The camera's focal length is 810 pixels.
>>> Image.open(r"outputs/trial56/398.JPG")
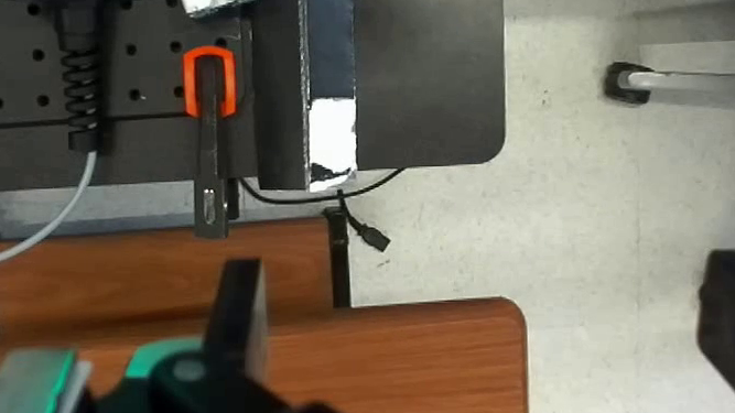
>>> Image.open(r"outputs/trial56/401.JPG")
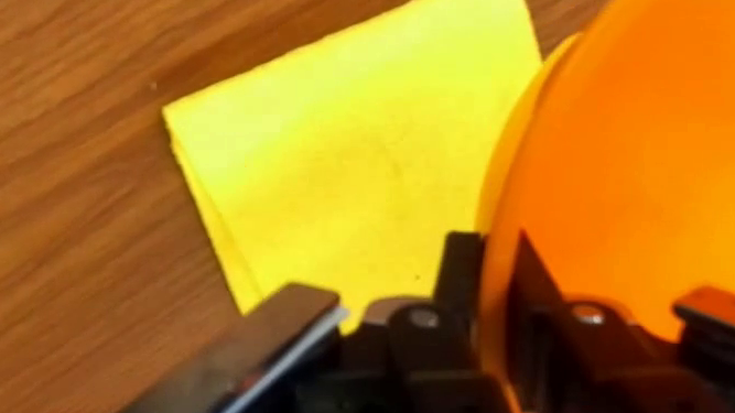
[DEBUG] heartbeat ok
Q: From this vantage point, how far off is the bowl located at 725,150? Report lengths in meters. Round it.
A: ~0.20 m.
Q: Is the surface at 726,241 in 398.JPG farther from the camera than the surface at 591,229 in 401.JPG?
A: Yes.
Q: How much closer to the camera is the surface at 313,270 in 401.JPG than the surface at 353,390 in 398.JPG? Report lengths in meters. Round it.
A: 0.12 m.
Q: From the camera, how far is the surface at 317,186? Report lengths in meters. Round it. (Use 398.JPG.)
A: ~0.47 m.
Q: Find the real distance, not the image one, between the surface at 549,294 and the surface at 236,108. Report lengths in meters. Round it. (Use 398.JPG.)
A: ~0.89 m.
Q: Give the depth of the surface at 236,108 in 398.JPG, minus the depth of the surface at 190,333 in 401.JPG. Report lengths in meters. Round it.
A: 0.11 m.
